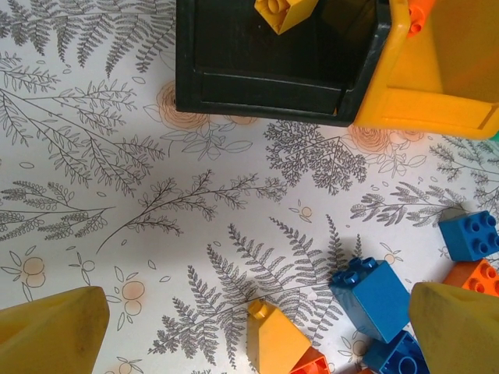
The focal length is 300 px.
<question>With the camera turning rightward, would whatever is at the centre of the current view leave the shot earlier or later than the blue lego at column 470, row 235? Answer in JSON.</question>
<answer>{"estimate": "earlier"}</answer>
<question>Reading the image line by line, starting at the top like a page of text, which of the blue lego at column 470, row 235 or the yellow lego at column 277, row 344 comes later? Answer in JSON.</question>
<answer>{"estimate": "the yellow lego"}</answer>
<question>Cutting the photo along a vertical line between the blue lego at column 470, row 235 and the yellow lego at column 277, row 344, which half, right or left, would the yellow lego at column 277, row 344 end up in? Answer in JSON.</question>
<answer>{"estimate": "left"}</answer>
